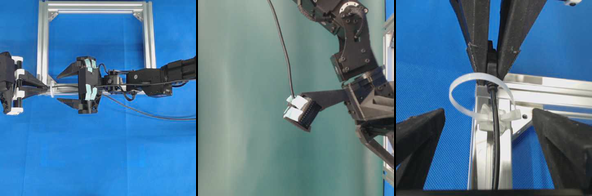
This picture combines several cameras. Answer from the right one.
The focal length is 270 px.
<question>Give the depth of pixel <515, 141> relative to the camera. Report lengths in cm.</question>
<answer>The camera is 23 cm from pixel <515, 141>.</answer>
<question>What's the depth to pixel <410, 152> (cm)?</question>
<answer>Approximately 11 cm.</answer>
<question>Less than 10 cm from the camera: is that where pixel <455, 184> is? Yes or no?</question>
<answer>No</answer>
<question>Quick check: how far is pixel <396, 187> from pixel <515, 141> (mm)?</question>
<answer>Roughly 132 mm.</answer>
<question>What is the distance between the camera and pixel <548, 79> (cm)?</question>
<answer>The depth is 24 cm.</answer>
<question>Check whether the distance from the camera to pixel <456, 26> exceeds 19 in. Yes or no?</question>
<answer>No</answer>
